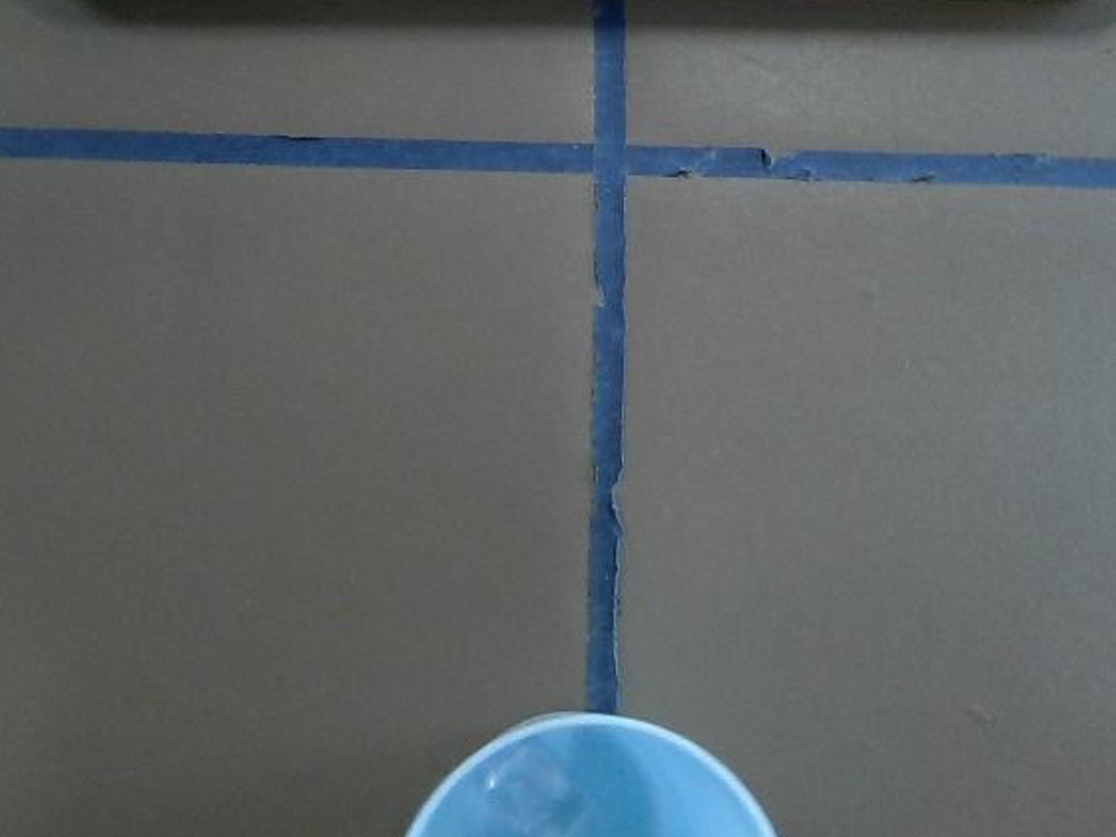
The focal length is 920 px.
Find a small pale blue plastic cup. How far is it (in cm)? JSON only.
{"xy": [580, 814], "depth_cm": 24.8}
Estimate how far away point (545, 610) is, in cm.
26.4
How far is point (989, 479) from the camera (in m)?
0.271
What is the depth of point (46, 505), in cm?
26.7
